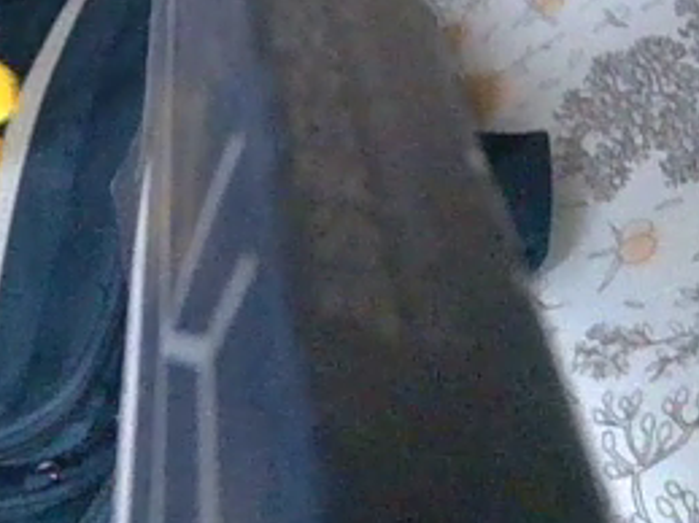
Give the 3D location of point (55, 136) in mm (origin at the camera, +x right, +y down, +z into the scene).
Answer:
(-108, -46, 376)

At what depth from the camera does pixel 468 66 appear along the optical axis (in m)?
0.408

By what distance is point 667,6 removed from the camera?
1.181 feet

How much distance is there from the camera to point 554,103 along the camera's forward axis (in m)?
0.371

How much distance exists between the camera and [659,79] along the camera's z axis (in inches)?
13.71

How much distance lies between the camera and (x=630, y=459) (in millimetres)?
294

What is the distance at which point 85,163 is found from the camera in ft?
1.200

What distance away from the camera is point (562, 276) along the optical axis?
13.21 inches

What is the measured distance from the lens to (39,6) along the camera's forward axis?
1.488ft

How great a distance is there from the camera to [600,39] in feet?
1.221
